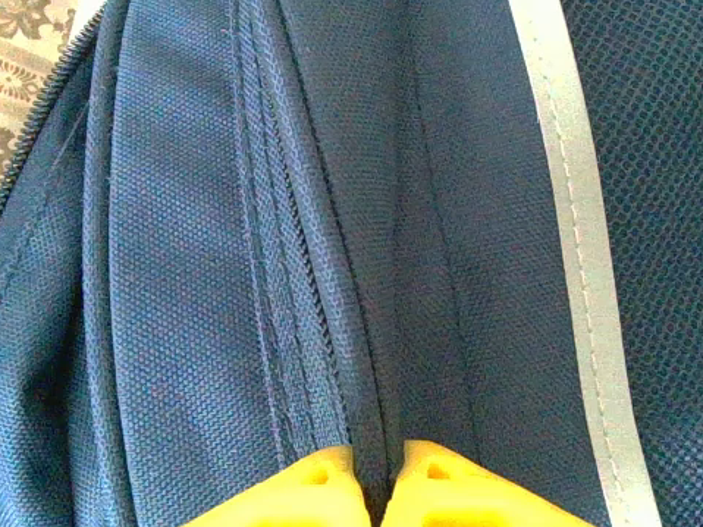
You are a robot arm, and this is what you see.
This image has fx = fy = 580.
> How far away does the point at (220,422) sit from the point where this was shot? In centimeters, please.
11.6 centimeters
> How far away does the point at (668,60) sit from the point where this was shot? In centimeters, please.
13.1 centimeters
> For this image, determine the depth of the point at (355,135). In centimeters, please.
10.4 centimeters
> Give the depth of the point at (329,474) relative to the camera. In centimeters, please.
8.1 centimeters
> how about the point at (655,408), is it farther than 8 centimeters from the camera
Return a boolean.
true
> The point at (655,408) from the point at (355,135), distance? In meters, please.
0.093 meters
